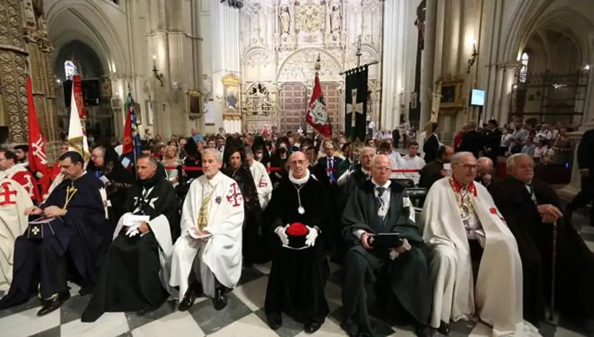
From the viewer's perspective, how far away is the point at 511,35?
996 centimetres

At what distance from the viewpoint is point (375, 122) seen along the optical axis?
879 inches

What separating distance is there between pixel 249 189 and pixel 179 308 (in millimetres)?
1599

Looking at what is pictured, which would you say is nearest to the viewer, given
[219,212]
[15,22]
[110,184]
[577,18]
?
[219,212]

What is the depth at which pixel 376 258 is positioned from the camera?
273 centimetres

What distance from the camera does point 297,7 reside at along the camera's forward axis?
2258 centimetres

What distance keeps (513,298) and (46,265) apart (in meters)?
4.34

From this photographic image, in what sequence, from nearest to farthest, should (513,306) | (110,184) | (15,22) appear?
(513,306) → (110,184) → (15,22)

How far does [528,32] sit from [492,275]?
39.1ft

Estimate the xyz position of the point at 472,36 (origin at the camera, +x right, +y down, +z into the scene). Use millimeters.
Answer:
(6092, -4577, 10359)

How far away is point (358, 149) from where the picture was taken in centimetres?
538

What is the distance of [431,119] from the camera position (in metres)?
10.0

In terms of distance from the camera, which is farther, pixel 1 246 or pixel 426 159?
pixel 426 159

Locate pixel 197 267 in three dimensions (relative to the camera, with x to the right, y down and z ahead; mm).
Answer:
(-1099, 1096, 3297)

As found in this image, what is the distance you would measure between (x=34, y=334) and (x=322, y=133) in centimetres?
546

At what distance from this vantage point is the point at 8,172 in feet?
11.9

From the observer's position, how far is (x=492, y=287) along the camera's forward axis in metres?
2.64

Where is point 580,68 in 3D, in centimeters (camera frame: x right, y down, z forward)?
(1566, -552, 1652)

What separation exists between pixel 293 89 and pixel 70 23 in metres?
14.1

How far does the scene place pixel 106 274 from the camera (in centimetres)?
294

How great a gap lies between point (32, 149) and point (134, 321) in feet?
9.84

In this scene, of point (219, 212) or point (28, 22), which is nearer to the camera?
point (219, 212)

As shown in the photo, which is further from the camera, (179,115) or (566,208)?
(179,115)
